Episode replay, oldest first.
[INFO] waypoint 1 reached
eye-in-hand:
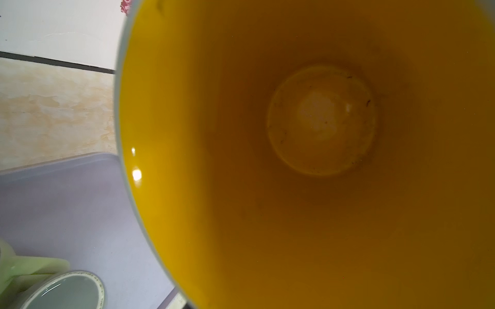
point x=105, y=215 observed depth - 279 mm
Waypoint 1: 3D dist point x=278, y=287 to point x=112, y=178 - 367 mm
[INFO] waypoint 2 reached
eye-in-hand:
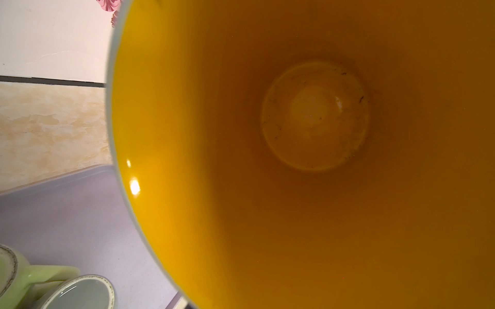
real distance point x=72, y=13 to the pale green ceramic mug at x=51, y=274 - 480 mm
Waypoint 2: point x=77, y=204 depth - 280 mm
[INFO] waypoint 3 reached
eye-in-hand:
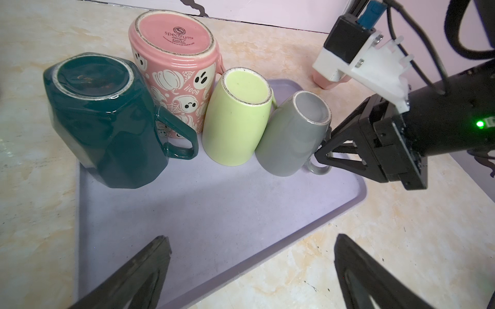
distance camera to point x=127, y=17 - 347 mm
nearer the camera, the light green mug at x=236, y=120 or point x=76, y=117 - Point x=76, y=117
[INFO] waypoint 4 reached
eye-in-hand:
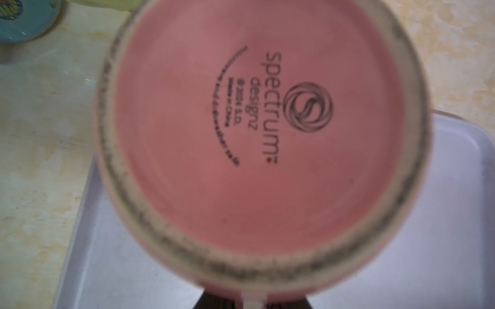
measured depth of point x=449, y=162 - 183 mm
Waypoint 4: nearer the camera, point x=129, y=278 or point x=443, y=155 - Point x=129, y=278
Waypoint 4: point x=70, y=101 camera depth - 146 mm
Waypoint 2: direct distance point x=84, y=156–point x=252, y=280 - 421 mm
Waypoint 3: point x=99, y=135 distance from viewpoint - 128 mm
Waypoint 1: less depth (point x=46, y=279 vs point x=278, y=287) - Point x=278, y=287
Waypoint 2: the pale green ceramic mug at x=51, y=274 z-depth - 171 mm
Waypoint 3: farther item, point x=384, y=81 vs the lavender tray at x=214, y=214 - The lavender tray at x=214, y=214
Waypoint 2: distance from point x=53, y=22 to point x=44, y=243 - 413 mm
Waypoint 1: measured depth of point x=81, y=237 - 245 mm
